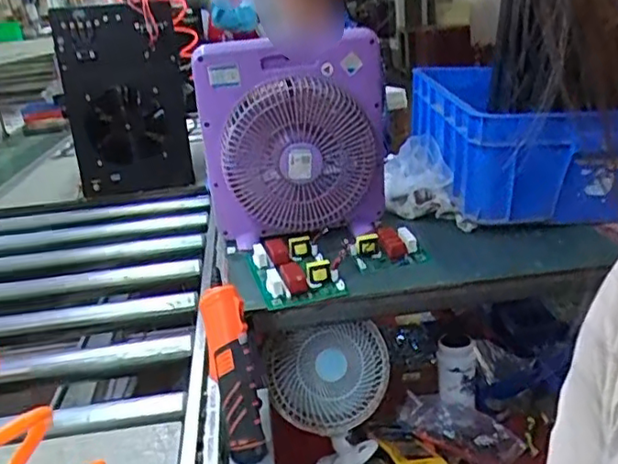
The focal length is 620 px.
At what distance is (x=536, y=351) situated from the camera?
4.557 ft

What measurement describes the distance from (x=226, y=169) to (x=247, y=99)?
0.121 metres

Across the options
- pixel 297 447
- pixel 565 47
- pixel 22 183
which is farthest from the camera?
pixel 22 183

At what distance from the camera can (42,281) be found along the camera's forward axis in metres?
1.104

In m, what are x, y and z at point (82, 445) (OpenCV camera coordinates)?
(-0.246, 0.232, 0.678)

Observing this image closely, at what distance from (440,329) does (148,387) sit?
2.308ft

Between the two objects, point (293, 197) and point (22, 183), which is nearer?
point (293, 197)

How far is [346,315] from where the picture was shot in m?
0.932

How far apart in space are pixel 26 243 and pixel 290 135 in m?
0.663

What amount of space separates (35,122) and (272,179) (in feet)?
4.761

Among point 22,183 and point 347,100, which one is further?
point 22,183

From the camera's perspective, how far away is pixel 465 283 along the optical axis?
928 mm

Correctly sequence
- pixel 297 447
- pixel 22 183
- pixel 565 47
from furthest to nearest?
1. pixel 22 183
2. pixel 297 447
3. pixel 565 47

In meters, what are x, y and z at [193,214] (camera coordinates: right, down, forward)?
(-0.263, -0.041, 1.422)

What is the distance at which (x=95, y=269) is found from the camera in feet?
3.791

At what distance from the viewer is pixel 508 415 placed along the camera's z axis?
1.229 m

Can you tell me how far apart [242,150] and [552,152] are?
0.513 meters

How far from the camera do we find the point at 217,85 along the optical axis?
1.017 m

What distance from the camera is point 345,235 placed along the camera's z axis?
3.588 feet

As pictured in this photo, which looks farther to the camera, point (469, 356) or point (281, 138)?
point (469, 356)

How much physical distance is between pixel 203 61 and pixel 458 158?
0.477 meters

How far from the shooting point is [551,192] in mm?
1053

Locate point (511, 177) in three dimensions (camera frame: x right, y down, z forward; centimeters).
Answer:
(33.9, -9.2, 104.4)
